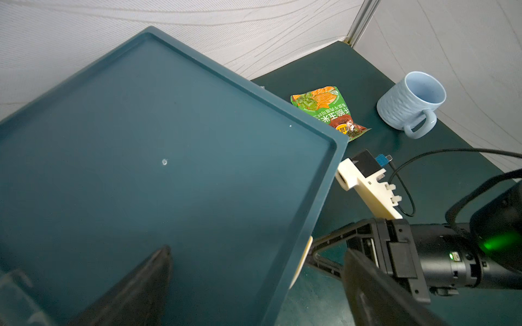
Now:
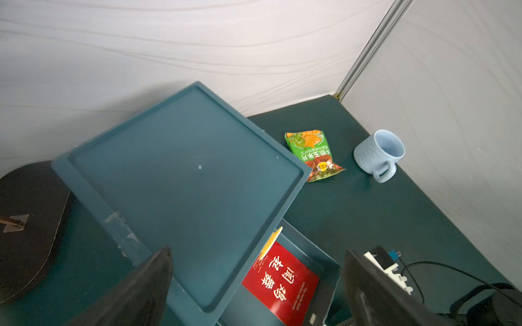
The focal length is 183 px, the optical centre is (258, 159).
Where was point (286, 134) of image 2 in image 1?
[292, 97]
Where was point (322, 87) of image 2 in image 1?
[329, 31]
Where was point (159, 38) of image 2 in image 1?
out of view
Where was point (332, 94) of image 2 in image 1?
[342, 39]
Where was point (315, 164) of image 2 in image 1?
[332, 128]
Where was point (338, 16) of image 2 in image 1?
out of view
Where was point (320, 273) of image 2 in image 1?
hidden
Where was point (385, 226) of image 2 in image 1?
[425, 190]
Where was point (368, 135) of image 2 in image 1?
[393, 83]
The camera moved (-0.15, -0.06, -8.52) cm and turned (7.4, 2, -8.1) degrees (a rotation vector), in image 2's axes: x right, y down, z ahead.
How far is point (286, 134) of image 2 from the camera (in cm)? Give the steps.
In image 1: (292, 97)
Lens distortion: small
Corrected for the turn = (292, 97) rotated by (-7.4, -2, 8.1) degrees = (291, 127)
Parallax in y = 127 - 134 = -7 px, too small to triangulate
Depth ≈ 54.4 cm
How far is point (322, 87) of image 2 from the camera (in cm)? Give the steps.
In image 1: (329, 31)
Lens distortion: small, but non-square pixels can throw off triangulation
Depth ≈ 65.5 cm
